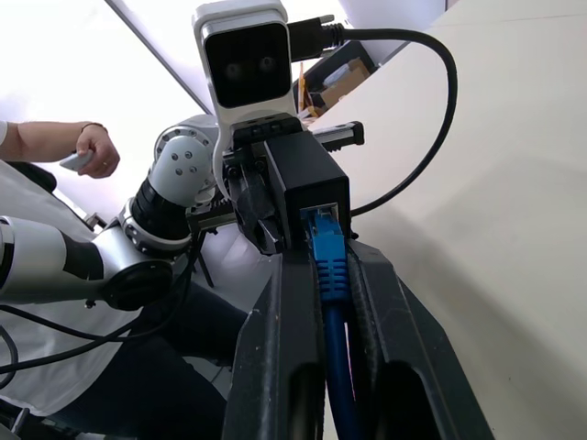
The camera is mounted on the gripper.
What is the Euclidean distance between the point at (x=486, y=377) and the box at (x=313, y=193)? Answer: roughly 14.8 cm
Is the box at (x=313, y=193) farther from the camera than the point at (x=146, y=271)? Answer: no
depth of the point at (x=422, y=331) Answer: roughly 6.5 cm
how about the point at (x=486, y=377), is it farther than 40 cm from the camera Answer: no
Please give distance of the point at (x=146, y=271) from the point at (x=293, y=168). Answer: roughly 25.6 cm
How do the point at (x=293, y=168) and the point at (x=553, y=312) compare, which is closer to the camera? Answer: the point at (x=293, y=168)
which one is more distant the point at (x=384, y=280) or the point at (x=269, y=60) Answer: the point at (x=269, y=60)
